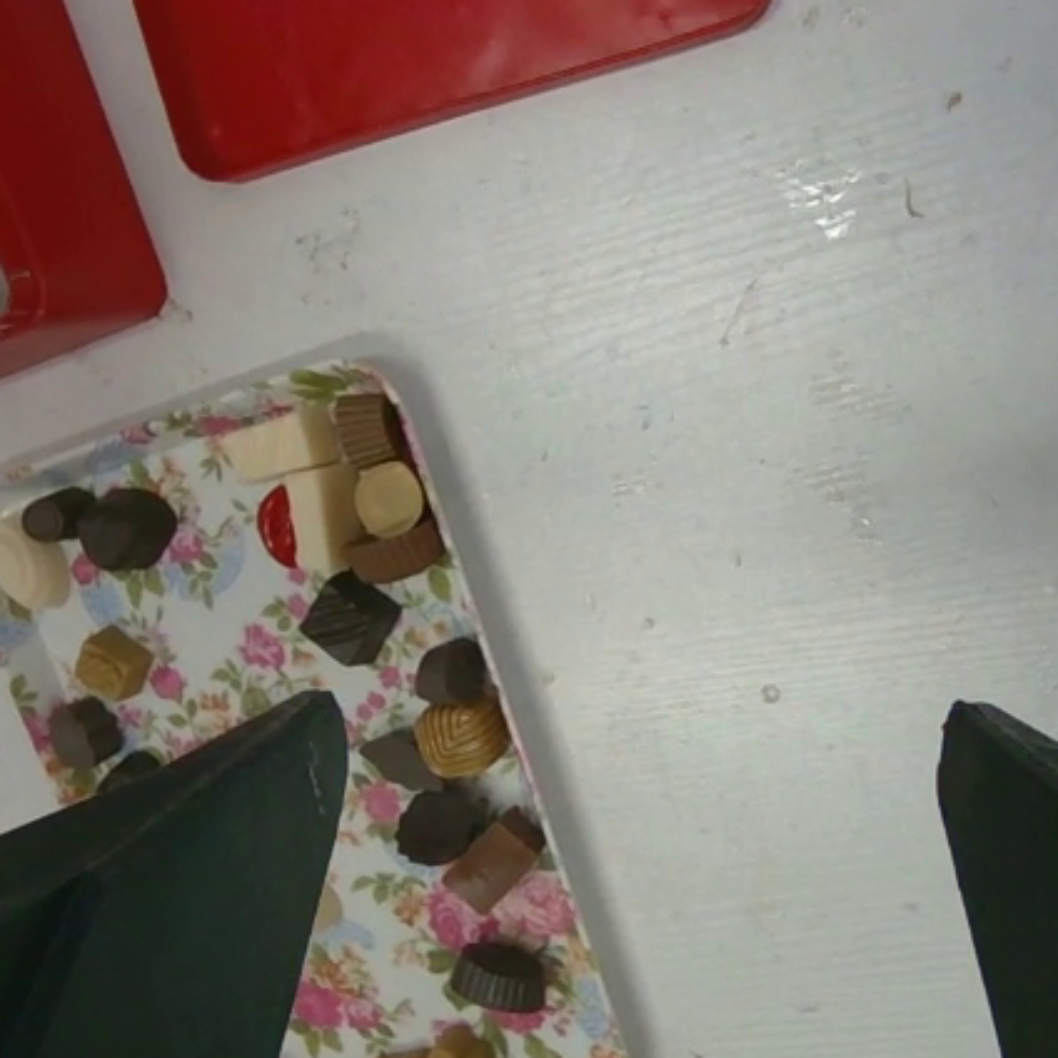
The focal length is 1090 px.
(1) Which has less clearance from the photo's top edge, the chocolate located at (128, 525) or the red lid located at (305, 68)?
[1] the chocolate
[2] the red lid
Solution: 2
(2) Where, left or right, would the red lid located at (305, 68) be in a top-bottom flipped copy of the picture?
[1] left
[2] right
Solution: 1
(3) To crop the chocolate located at (128, 525) out of this picture while leaving the red lid located at (305, 68) in, which edge, left or right, should the crop come from?
[1] left
[2] right
Solution: 1
(4) If the chocolate located at (128, 525) were nudged away from the picture's centre line, which way would it travel, left or right?
[1] left
[2] right
Solution: 1
(5) To move the tray located at (208, 607) away from the middle of the image, do I slide it right or left?
[1] right
[2] left
Solution: 2
